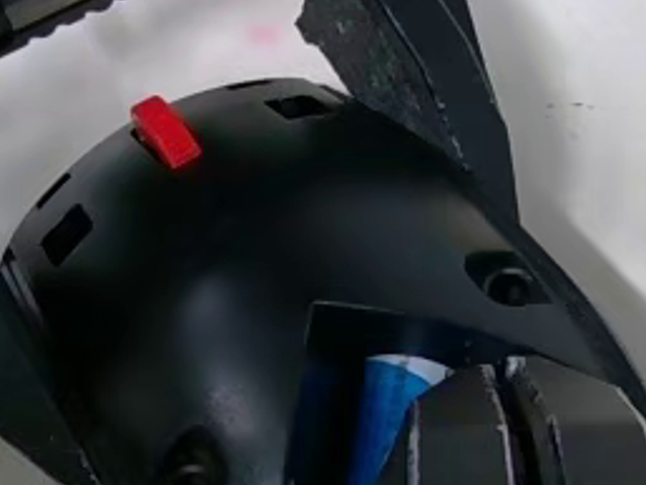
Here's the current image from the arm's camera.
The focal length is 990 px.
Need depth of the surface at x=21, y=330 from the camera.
118 mm
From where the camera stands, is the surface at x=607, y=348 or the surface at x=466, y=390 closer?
the surface at x=466, y=390
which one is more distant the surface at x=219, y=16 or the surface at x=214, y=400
the surface at x=219, y=16
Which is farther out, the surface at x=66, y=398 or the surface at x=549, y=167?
the surface at x=549, y=167
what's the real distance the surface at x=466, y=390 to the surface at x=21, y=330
56 mm
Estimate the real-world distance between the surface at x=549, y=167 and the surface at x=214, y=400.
65 mm
